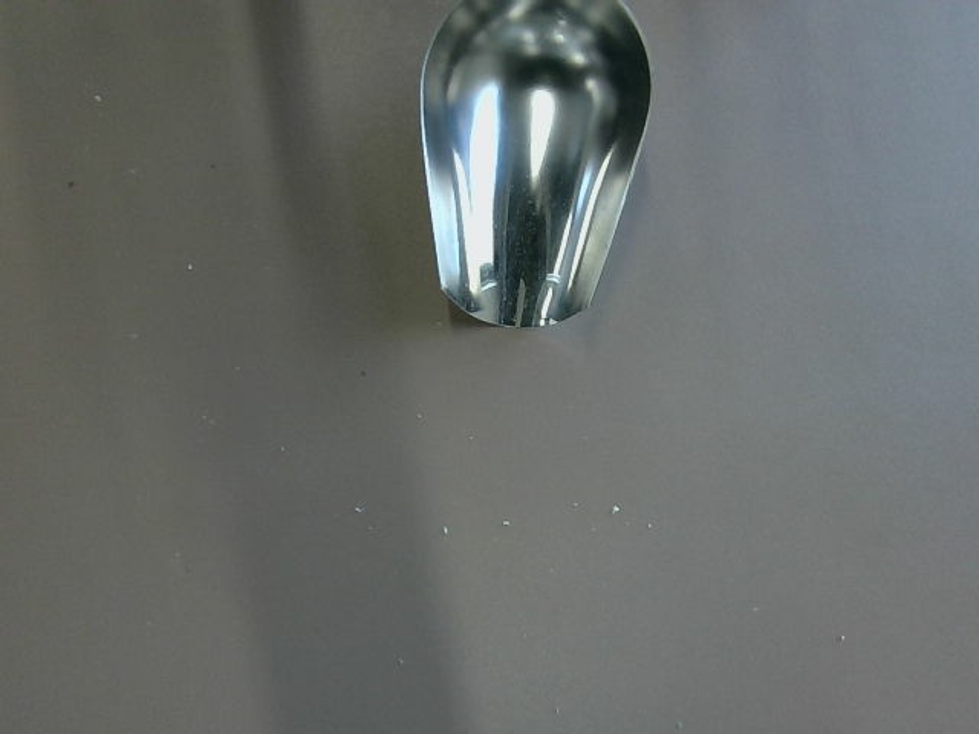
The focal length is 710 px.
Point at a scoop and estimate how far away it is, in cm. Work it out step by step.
Location: (530, 153)
Endpoints: (424, 164), (635, 164)
Apparent span = 635 - 424 = 211 px
Physical span ~ 9.1 cm
Distance from the camera = focal length * physical span / apparent span = 710 * 9.1 / 211 = 30.6 cm
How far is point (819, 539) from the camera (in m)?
0.331
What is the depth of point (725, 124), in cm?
33.1
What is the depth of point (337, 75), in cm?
33.6
